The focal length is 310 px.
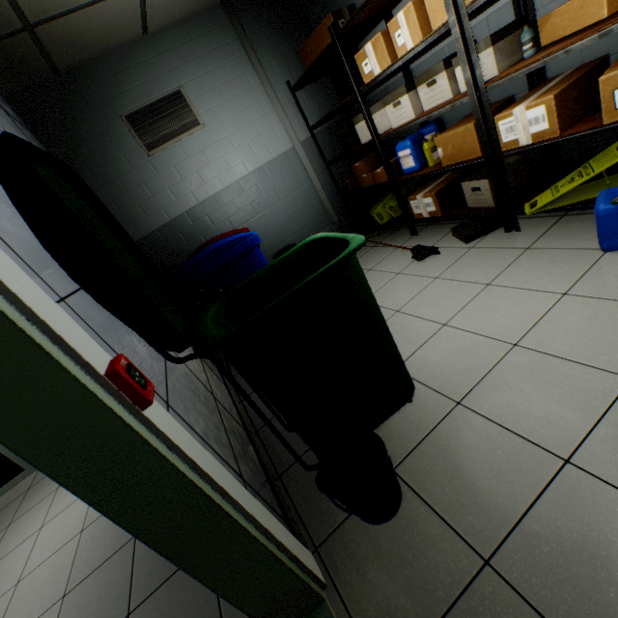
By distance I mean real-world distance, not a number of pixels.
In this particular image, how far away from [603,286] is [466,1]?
206cm

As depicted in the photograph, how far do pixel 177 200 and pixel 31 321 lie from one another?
3514 mm

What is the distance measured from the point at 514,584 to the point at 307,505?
92cm

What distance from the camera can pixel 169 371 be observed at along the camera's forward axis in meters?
1.49

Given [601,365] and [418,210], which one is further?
[418,210]

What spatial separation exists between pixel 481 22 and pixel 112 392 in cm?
379

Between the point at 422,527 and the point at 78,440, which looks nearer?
the point at 78,440

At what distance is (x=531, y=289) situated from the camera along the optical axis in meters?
2.07

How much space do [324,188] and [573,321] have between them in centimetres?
363

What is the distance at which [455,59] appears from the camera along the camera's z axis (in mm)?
2498

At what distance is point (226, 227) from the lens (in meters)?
4.10

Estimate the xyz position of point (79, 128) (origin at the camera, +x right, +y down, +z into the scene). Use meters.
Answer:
(-2.44, -1.91, 3.29)

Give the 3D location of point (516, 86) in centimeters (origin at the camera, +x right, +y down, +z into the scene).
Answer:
(182, -196, 272)

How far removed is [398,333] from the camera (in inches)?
94.7

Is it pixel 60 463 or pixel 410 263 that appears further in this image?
pixel 410 263

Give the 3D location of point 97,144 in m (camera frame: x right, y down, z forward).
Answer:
(-2.31, -1.80, 3.37)

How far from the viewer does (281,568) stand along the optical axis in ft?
3.59

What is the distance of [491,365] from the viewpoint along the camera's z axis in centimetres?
175

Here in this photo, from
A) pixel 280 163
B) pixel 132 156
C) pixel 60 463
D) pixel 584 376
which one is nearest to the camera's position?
pixel 60 463

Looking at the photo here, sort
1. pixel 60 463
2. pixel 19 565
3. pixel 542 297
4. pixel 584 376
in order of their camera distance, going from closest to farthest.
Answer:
pixel 60 463, pixel 584 376, pixel 542 297, pixel 19 565

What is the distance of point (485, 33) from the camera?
2.66 m

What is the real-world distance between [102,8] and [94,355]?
139 inches

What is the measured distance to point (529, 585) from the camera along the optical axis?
998mm
